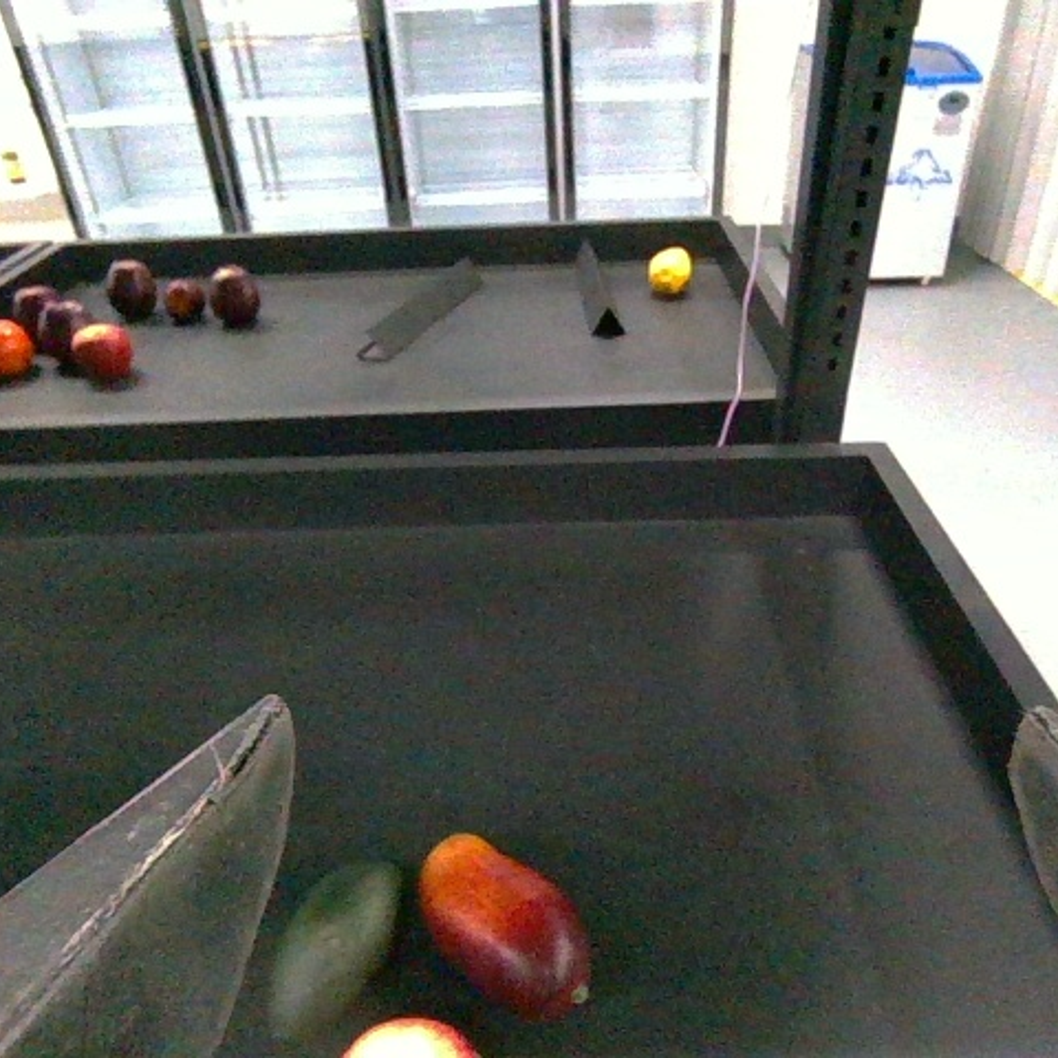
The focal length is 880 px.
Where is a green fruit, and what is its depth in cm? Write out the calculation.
Position in the image: (338, 937)
Opposite edges: (285, 934), (379, 966)
Apparent span = sqrt((379 - 285)**2 + (966 - 934)**2) = 99 px
True span ~ 5.3 cm
Distance = focal length * true span / apparent span = 880 * 5.3 / 99 = 47.1 cm
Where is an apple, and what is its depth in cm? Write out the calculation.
Position in the image: (102, 351)
Opposite edges: (73, 352), (131, 352)
Apparent span = 131 - 73 = 58 px
True span ~ 7.3 cm
Distance = focal length * true span / apparent span = 880 * 7.3 / 58 = 110.8 cm
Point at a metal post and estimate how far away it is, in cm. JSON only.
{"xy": [867, 34], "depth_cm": 65.5}
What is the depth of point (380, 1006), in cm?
46.6
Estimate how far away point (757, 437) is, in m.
0.942
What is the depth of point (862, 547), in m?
0.828
